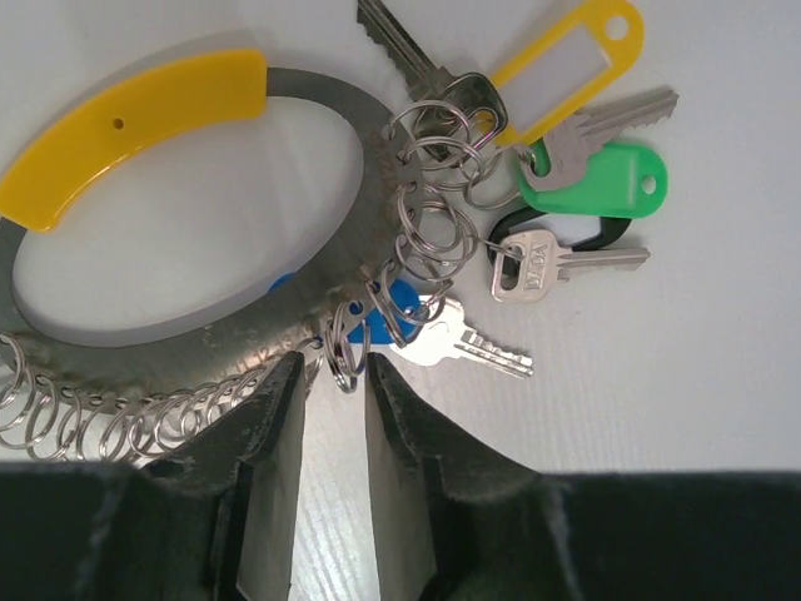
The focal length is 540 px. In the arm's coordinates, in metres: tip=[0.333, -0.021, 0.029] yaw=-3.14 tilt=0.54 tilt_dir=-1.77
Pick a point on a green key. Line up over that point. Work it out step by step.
Green key: pixel (621, 190)
Going straight down, the gripper lands at: (328, 341)
Gap right in the image ≈ 0.088 m
Gap up in the image ≈ 0.043 m
Image right, in the arm's axes = (cos(yaw), sin(yaw)) = (cos(-3.14), sin(-3.14)) = (-1.000, -0.002)
Image up, in the arm's axes = (-sin(yaw), cos(yaw)) = (0.002, -1.000)
Move = gap right * image right + gap up * image up = 0.088 * (-1.000, -0.002) + 0.043 * (0.002, -1.000) = (-0.088, -0.043) m
New position = tip + move = (0.333, -0.021) + (-0.088, -0.043) = (0.245, -0.064) m
Distance to move = sqrt((-0.088)^2 + (-0.043)^2) = 0.098 m
Already lined up (within 0.02 m)? 0.098 >= 0.02, so no
